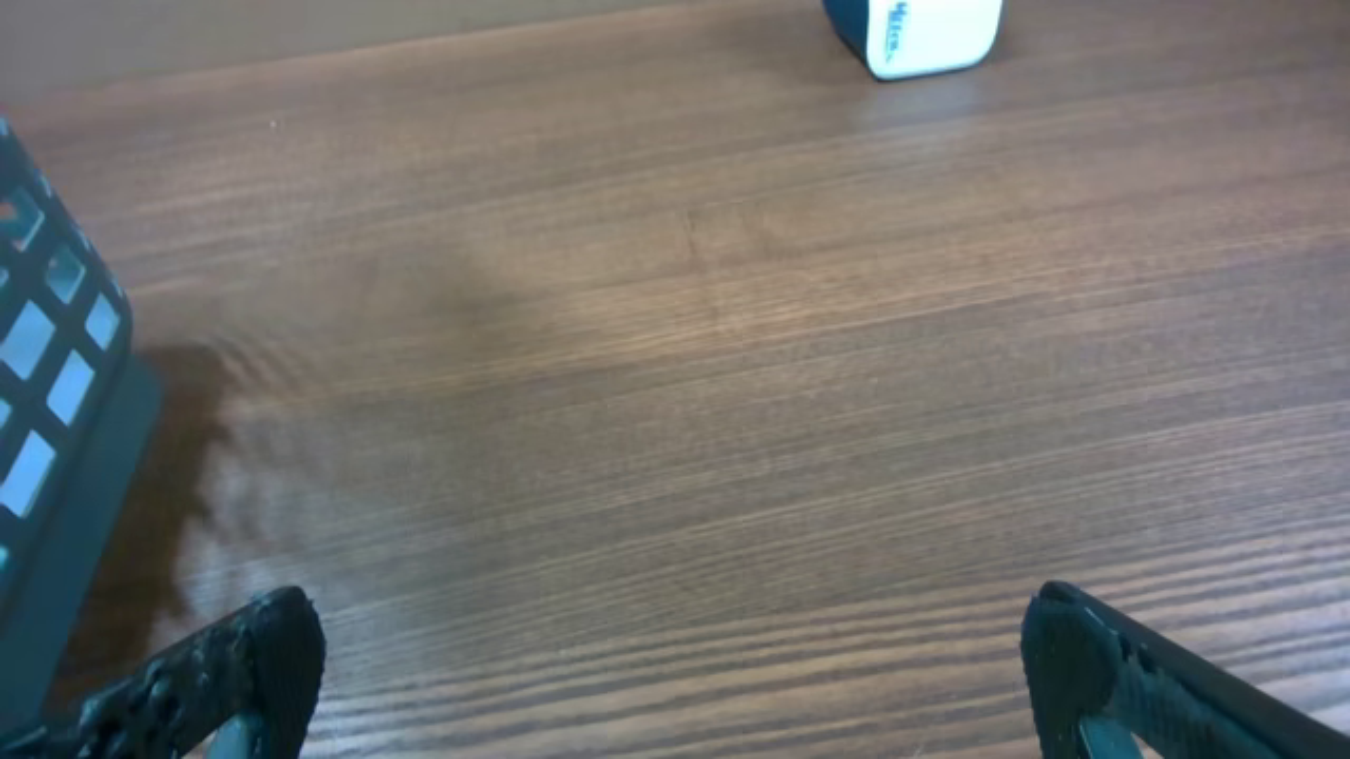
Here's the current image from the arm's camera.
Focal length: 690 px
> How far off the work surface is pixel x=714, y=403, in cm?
Its height is 0.0 cm.
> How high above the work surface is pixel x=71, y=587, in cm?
Its height is 1.6 cm.
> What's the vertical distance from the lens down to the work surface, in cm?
It's 22.1 cm up.
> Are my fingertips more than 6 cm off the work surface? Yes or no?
Yes.
